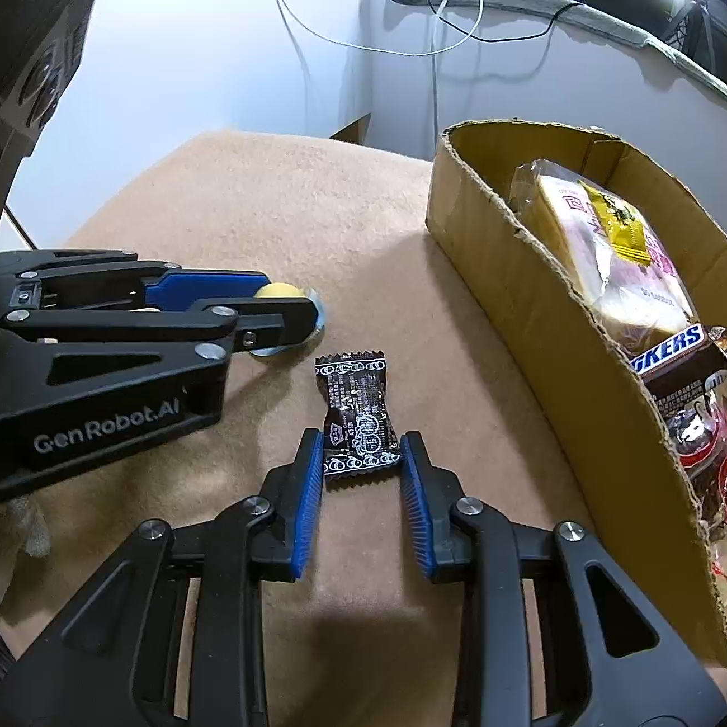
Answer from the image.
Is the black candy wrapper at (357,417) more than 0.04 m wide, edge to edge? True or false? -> False.
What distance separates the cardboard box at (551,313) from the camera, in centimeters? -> 9.5 cm, roughly.
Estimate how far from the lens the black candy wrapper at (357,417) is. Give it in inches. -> Close to 4.9 in.
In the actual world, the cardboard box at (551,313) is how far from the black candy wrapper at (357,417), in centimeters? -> About 7.6 cm.
